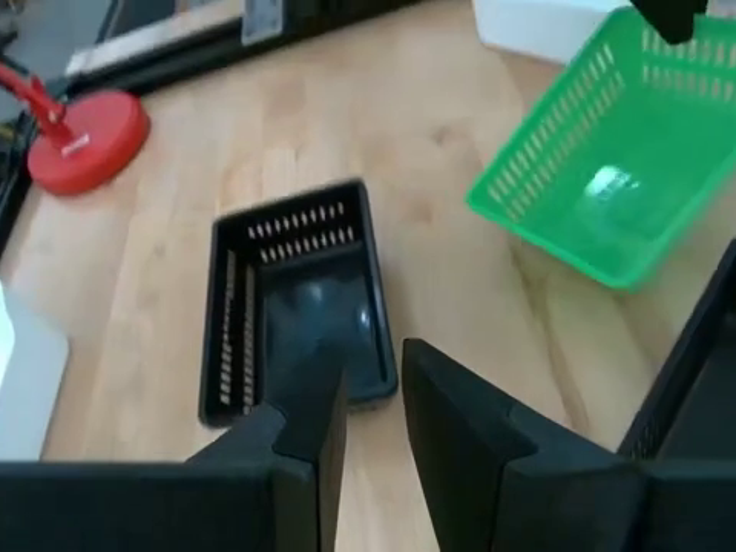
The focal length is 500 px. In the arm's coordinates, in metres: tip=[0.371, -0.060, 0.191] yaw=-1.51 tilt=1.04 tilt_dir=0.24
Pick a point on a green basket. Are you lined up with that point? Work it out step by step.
Green basket: at (657, 112)
Going straight down, the gripper lands at: (458, 540)
Error right in the image ≈ 0.164 m
Error up in the image ≈ 0.222 m
Image right, in the arm's axes = (cos(yaw), sin(yaw)) = (cos(-1.51), sin(-1.51)) = (0.061, -0.998)
Image up, in the arm's axes = (-sin(yaw), cos(yaw)) = (0.998, 0.061)
Move = error right × image right + error up × image up = 0.164 × (0.061, -0.998) + 0.222 × (0.998, 0.061) = (0.232, -0.150) m
Target = tip + move = (0.371, -0.060) + (0.232, -0.150) = (0.603, -0.210) m
Distance to move = √(0.232² + (-0.150)²) = 0.276 m
Lined up (within 0.02 m)? 0.276 ≥ 0.02, so no
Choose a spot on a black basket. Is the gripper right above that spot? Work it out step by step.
Black basket: at (296, 289)
Going straight down, the gripper lands at: (458, 540)
Error right in the image ≈ -0.092 m
Error up in the image ≈ 0.174 m
Image right, in the arm's axes = (cos(yaw), sin(yaw)) = (cos(-1.51), sin(-1.51)) = (0.061, -0.998)
Image up, in the arm's axes = (-sin(yaw), cos(yaw)) = (0.998, 0.061)
Move = error right × image right + error up × image up = -0.092 × (0.061, -0.998) + 0.174 × (0.998, 0.061) = (0.168, 0.102) m
Target = tip + move = (0.371, -0.060) + (0.168, 0.102) = (0.539, 0.042) m
Distance to move = √(0.168² + 0.102²) = 0.197 m
Lined up (within 0.02 m)? 0.197 ≥ 0.02, so no
